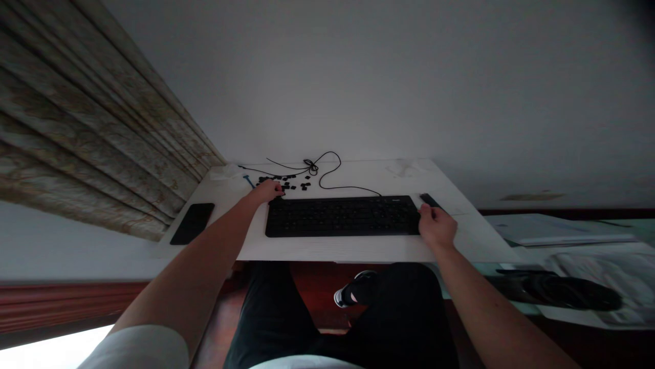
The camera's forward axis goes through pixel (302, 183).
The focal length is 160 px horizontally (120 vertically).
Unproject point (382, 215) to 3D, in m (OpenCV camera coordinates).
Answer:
(0.218, 0.116, 0.438)

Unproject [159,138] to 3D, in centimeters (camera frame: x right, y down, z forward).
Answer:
(-37.6, -15.8, 41.9)

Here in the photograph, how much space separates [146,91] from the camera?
0.36 metres

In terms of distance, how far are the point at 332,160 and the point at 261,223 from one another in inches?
14.96

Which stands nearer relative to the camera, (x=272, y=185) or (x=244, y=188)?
(x=272, y=185)

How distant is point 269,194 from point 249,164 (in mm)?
264

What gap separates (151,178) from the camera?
401mm

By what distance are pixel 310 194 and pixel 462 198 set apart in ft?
1.45

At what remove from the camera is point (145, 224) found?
418mm

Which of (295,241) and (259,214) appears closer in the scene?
(295,241)

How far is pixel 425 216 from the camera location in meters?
0.39

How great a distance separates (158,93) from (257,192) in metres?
0.39

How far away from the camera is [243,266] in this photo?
0.98m

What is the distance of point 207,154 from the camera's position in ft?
1.95

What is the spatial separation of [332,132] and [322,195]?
1.060 ft

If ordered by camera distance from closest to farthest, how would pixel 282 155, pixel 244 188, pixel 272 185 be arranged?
pixel 272 185 → pixel 244 188 → pixel 282 155

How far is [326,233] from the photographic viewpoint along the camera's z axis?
415 millimetres

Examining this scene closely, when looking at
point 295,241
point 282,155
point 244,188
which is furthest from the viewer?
point 282,155

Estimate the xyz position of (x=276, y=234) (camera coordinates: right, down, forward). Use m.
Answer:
(-0.069, 0.176, 0.418)

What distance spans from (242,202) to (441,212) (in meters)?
0.48

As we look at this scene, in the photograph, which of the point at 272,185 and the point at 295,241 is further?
the point at 272,185

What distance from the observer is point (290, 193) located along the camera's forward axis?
530 mm

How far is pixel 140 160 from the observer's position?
36.5 cm
